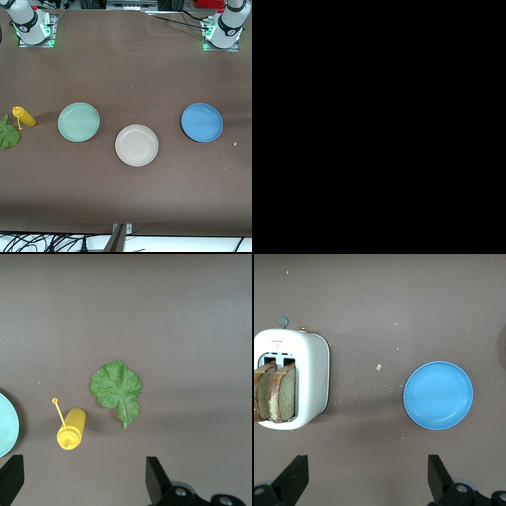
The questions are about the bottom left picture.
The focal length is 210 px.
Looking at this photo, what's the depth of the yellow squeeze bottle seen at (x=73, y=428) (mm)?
Approx. 407 mm.
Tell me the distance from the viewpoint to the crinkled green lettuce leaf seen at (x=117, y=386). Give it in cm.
Approx. 52.3 cm.
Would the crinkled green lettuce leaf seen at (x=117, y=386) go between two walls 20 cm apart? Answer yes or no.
Yes.
